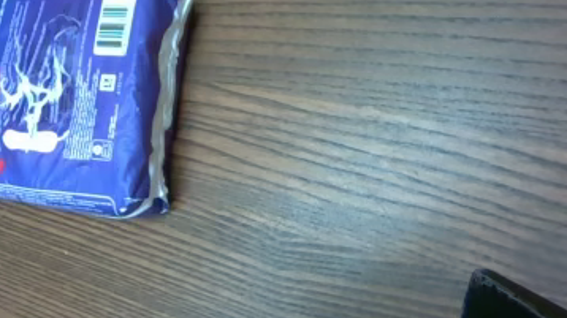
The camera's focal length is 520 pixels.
For reaching the packet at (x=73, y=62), does the barcode go up or down in the picture?
Answer: down
Does 0.3m of forward motion undershoot the packet, in terms of where the gripper's fingertips end up? True or false?
Answer: false
Looking at this image, is the gripper to the left of the barcode? True or false?
Answer: false
jaws right of the packet? True or false?
Answer: true
